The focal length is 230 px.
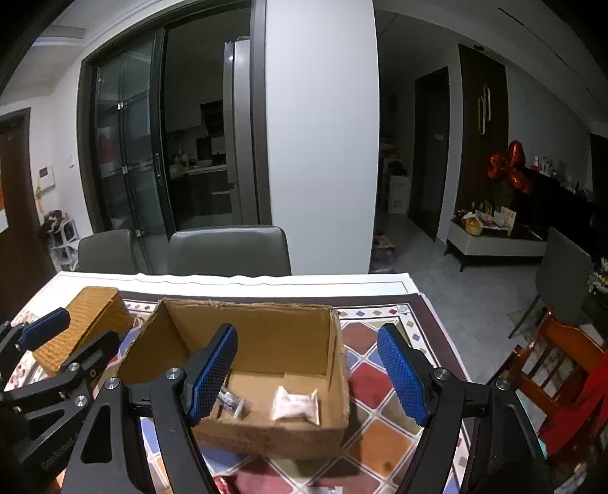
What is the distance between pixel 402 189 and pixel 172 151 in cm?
371.1

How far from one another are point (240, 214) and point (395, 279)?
4.108 feet

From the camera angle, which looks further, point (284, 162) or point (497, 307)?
point (497, 307)

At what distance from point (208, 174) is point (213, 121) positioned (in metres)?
0.865

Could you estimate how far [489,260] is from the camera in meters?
1.982

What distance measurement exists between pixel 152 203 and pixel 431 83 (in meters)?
3.296

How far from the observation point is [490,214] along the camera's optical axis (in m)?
1.835

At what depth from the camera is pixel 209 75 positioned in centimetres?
238.9

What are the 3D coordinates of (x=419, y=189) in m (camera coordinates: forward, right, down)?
(2.905, 1.559, -1.013)

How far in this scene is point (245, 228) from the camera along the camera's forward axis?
63.4 centimetres

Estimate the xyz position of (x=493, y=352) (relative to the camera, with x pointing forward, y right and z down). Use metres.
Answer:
(1.090, 1.218, 0.599)

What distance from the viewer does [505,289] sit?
5.337 feet

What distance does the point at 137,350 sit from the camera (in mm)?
205

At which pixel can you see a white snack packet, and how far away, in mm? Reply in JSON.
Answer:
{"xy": [297, 404], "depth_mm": 278}

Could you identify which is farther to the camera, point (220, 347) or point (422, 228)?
point (422, 228)

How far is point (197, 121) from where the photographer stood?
276.5cm

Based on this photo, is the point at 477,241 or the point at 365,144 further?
the point at 477,241

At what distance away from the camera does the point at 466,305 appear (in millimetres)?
1515
